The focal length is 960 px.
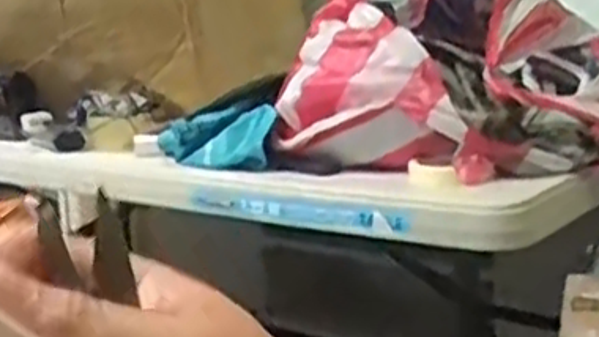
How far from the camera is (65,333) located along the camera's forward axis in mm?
247

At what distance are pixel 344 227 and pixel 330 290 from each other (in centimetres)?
77.4

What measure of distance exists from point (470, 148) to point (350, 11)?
0.257 metres

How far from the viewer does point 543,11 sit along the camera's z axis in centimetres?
111.6

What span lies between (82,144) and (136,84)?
0.144 meters

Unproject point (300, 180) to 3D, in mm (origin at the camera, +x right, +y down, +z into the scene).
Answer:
(1, 14, 1107)

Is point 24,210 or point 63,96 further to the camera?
point 24,210

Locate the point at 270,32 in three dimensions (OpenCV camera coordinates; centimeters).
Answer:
(-4.9, -22.9, 161.0)

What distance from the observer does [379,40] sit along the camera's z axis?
3.567ft

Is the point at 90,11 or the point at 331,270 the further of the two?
the point at 331,270

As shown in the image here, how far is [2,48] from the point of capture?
5.029 feet

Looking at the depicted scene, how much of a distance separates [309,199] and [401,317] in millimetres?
661

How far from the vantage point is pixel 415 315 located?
1655 millimetres

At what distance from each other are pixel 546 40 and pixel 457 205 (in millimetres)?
275

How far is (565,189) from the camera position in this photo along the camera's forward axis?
103.1 cm

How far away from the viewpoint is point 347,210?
39.97 inches

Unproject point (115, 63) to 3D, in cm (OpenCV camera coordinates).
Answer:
(-28.1, -16.0, 145.4)

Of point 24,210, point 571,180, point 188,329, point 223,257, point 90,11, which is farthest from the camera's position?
point 24,210

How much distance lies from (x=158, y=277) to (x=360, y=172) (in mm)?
833

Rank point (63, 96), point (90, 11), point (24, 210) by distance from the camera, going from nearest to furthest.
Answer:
point (90, 11), point (63, 96), point (24, 210)

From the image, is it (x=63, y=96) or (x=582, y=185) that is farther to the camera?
(x=63, y=96)

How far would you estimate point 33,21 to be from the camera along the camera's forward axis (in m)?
1.450

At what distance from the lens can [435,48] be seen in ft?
3.684
